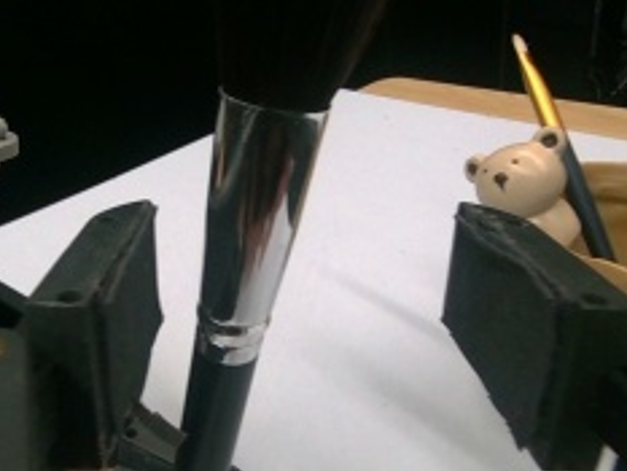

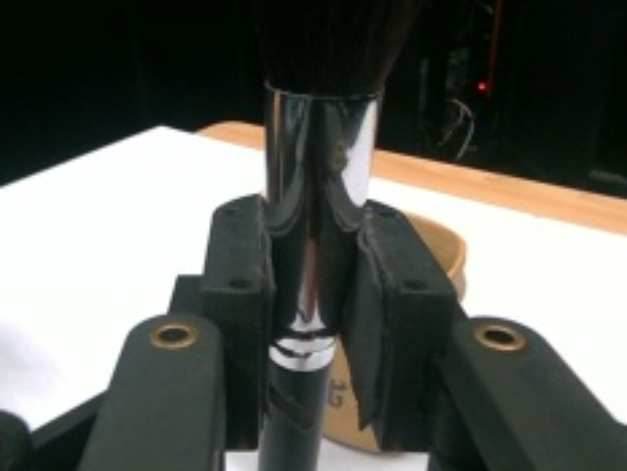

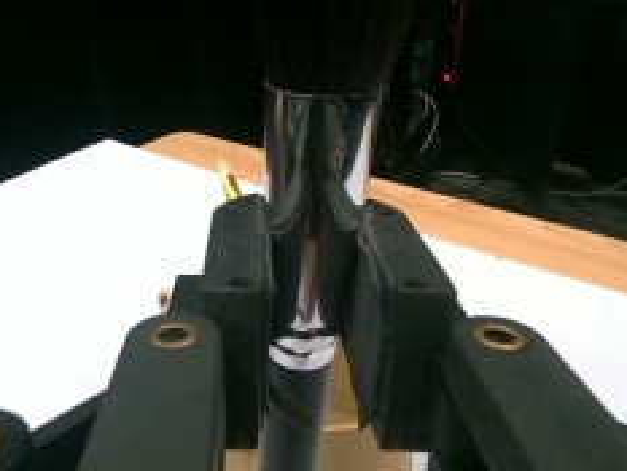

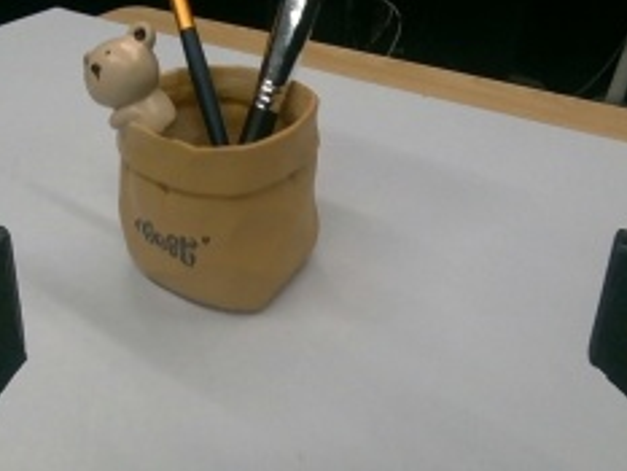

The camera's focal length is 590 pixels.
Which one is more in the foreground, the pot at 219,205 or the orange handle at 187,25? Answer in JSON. {"result": "pot"}
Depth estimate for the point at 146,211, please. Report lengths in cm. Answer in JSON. {"result_cm": 22.0}
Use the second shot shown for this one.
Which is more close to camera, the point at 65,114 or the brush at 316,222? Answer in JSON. {"result": "brush at 316,222"}
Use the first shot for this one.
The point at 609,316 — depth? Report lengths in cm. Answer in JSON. {"result_cm": 6.9}
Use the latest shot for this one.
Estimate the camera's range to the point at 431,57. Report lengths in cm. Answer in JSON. {"result_cm": 186.5}
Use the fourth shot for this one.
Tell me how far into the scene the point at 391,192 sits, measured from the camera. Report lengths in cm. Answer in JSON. {"result_cm": 30.9}
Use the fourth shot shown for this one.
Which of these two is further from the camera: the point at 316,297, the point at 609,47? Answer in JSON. {"result": "point at 609,47"}
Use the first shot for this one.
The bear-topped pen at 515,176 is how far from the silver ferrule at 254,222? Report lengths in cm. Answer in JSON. {"result_cm": 12.9}
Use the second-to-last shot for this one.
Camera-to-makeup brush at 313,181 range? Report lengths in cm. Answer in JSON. {"result_cm": 8.7}
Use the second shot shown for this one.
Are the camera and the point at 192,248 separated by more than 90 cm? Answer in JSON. {"result": false}
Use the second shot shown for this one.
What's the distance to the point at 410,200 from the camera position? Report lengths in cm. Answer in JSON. {"result_cm": 44.0}
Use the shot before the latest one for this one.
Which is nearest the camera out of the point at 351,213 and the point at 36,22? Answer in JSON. {"result": "point at 351,213"}
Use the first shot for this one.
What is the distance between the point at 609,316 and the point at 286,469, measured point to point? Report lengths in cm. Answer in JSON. {"result_cm": 18.0}
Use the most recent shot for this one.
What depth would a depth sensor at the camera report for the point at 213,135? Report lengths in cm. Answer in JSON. {"result_cm": 24.1}
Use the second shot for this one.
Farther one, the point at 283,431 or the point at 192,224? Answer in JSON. {"result": "point at 192,224"}
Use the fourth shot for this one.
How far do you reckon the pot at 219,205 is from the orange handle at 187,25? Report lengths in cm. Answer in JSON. {"result_cm": 8.6}
